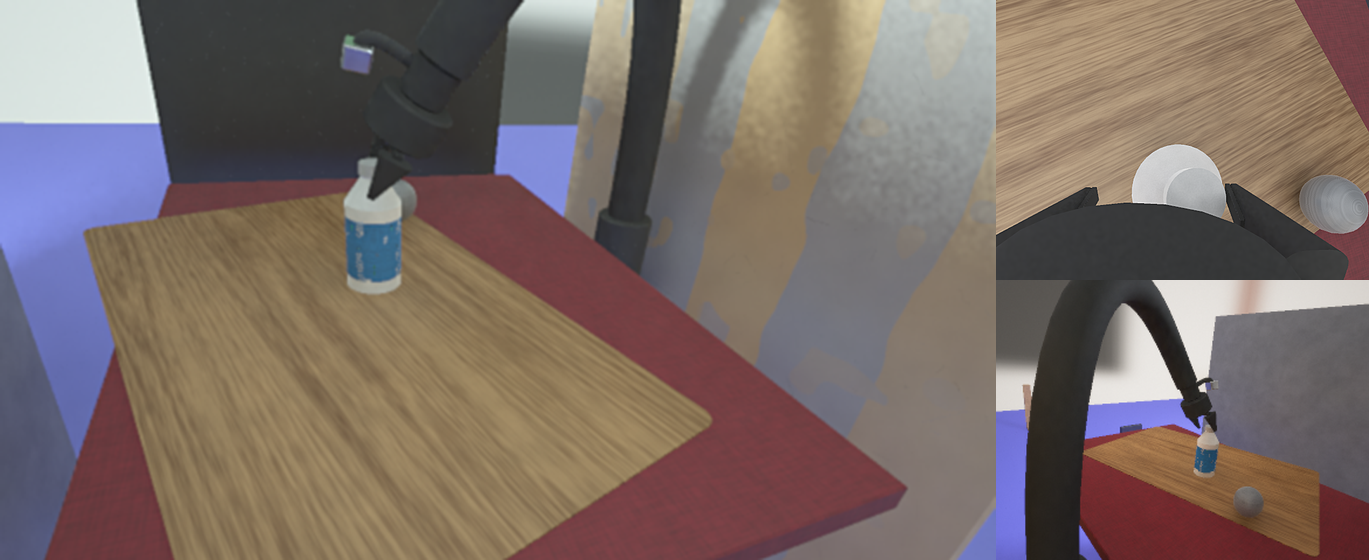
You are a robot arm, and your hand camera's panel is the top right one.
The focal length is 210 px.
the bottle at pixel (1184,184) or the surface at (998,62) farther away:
the surface at (998,62)
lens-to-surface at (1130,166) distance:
9.5 inches
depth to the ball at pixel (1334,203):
8.7 inches
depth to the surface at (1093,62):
9.8 inches
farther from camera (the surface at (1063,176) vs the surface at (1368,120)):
the surface at (1368,120)
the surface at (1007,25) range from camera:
9.3 inches
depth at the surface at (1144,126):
9.9 inches
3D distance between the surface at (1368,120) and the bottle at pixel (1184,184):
14.5 inches
